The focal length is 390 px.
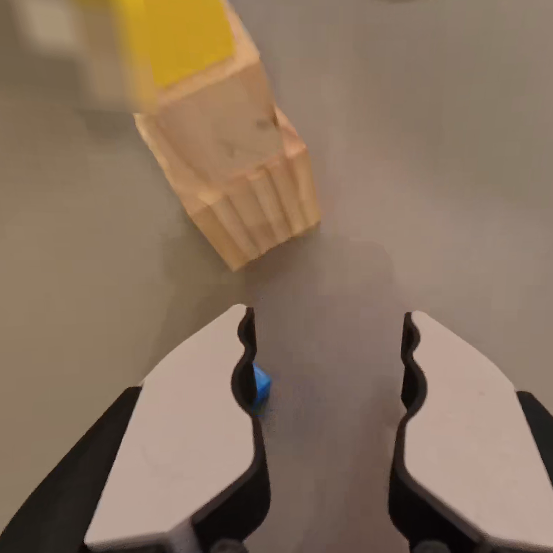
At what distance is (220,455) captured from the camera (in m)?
0.073

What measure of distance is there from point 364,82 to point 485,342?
0.503ft

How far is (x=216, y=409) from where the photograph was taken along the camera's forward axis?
0.279 feet

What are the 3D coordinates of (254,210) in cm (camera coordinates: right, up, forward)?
(-0.7, 2.4, 16.8)

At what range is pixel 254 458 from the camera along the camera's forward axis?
0.234 ft

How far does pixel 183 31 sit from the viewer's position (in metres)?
0.112

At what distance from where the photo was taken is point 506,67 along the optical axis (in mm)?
212

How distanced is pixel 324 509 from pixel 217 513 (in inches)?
4.10

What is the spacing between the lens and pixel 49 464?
0.180 meters

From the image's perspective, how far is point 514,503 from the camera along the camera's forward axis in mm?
57

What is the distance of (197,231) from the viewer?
0.212m

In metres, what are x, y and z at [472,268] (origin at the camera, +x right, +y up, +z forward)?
(0.091, 0.002, 0.173)

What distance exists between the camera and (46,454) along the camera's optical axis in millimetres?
182

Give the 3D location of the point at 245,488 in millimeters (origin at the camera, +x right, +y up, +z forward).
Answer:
(-5, -39, 67)

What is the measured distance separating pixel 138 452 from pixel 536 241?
0.596 feet
